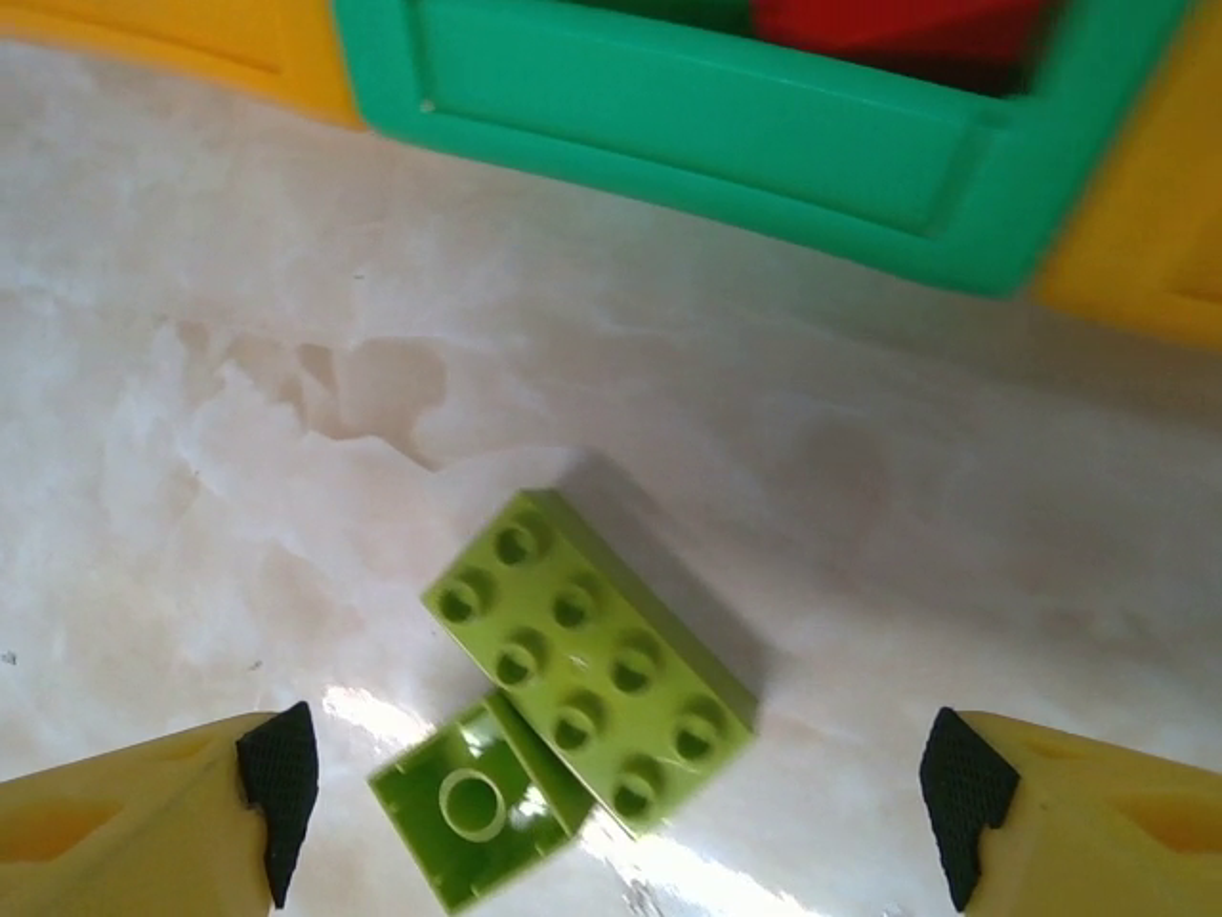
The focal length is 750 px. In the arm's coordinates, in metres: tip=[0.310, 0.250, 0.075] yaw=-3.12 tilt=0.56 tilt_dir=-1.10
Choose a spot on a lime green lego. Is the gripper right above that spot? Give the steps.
Lime green lego: pixel (617, 686)
Going straight down, the gripper lands at: (679, 673)
Offset right in the image ≈ -0.011 m
Offset up in the image ≈ -0.003 m
Image right, in the arm's axes = (cos(yaw), sin(yaw)) = (cos(-3.12), sin(-3.12)) = (-1.000, -0.022)
Image up, in the arm's axes = (-sin(yaw), cos(yaw)) = (0.022, -1.000)
Move = offset right * image right + offset up * image up = -0.011 * (-1.000, -0.022) + (-0.003) * (0.022, -1.000) = (0.011, 0.003) m
Goal = tip + move = (0.310, 0.250) + (0.011, 0.003) = (0.321, 0.253) m
Distance to move = sqrt(0.011^2 + 0.003^2) = 0.011 m
Lined up (within 0.02 m)? 0.011 < 0.02, so yes
